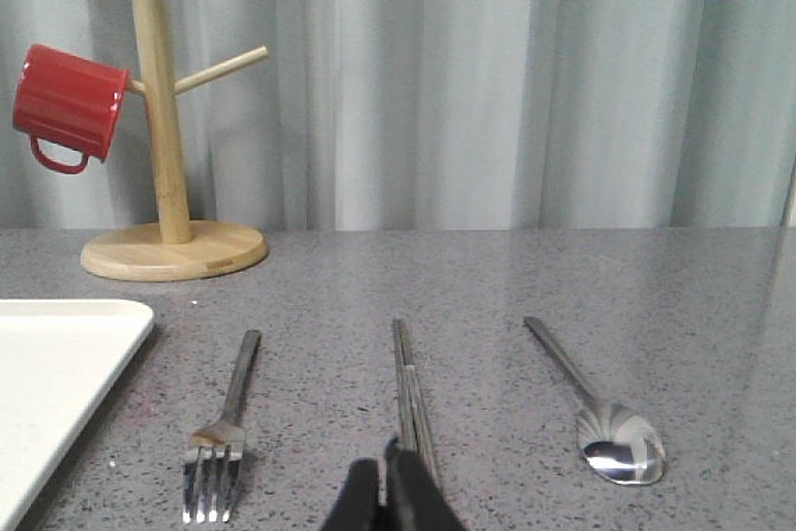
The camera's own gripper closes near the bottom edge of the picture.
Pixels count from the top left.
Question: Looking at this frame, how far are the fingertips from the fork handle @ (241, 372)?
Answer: 27 cm

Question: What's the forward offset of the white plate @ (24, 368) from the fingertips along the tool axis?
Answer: 25 cm

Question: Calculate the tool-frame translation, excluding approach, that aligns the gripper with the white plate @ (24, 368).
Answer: left by 20 cm, down by 9 cm

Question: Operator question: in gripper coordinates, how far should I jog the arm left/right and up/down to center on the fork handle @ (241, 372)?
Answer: left by 8 cm, down by 9 cm

